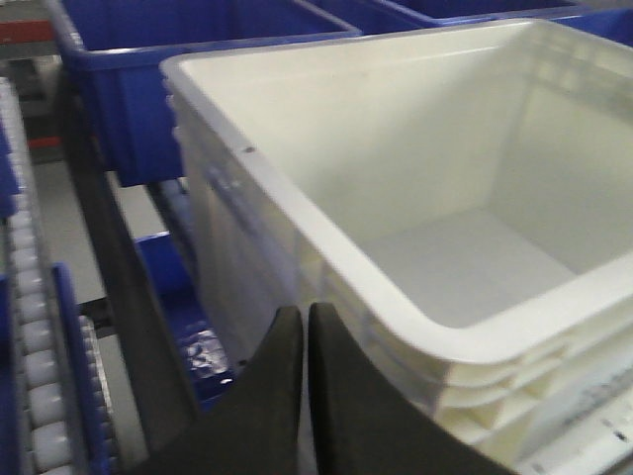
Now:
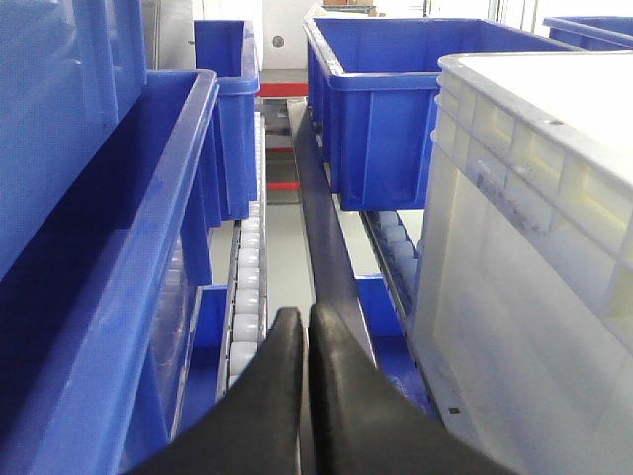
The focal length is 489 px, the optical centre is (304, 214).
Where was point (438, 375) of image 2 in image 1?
[227, 335]
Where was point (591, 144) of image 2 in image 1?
[269, 174]
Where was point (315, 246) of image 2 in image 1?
[96, 238]
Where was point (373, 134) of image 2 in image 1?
[132, 109]
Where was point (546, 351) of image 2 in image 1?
hidden
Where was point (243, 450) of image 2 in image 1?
on the gripper
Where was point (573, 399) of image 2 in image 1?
hidden
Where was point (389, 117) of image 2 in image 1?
[144, 91]
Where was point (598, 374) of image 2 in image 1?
hidden
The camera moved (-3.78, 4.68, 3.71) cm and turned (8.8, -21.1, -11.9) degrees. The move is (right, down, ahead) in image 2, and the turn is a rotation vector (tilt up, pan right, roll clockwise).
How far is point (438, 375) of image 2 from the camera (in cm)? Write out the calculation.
Match in image 1: (227, 335)
Lens distortion: small
Without the rotation = (227, 335) rotated by (-8.8, 21.1, 11.9) degrees = (376, 418)
Shift in x = 376 - 438 = -62 px
Pixels from centre = 376 - 304 = 72 px
Depth = (focal length * move right - pixels from centre * move ahead) / shift = (489 * (-3.78) - 72 * 3.71) / (-62) = (-1848.42 - 267.12) / (-62) = -2115.54 / (-62) = 34.1 cm
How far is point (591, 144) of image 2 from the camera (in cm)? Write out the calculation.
Match in image 1: (269, 174)
Lens distortion: small
Without the rotation = (269, 174) rotated by (-8.8, 21.1, 11.9) degrees = (454, 262)
Shift in x = 454 - 591 = -137 px
Pixels from centre = 454 - 304 = 150 px
Depth = (focal length * move right - pixels from centre * move ahead) / shift = (489 * (-3.78) - 150 * 3.71) / (-137) = (-1848.42 - 556.5) / (-137) = -2404.92 / (-137) = 17.6 cm
